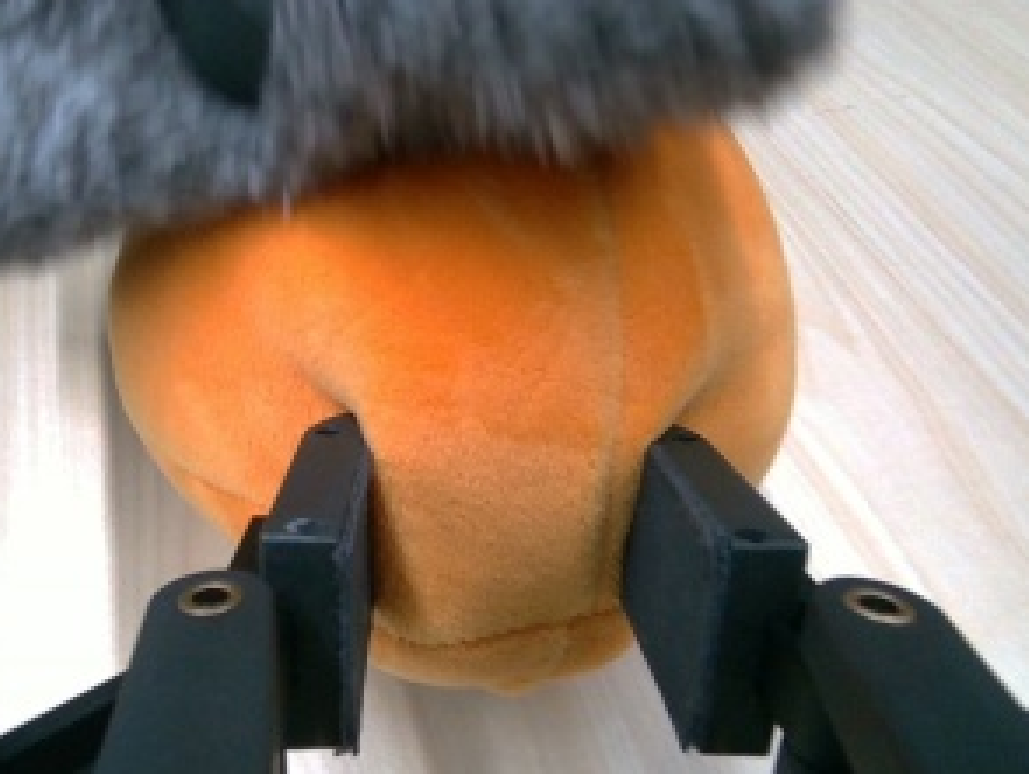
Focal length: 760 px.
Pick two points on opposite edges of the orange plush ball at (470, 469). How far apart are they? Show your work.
True size ≈ 6.6 cm
Edge pixels: (429, 163), (501, 690)
Size in pixels = √((501 − 429)² + (690 − 163)²) = 532 px
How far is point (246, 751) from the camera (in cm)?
5.1
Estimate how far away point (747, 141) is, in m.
0.282
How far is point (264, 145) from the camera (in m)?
0.094
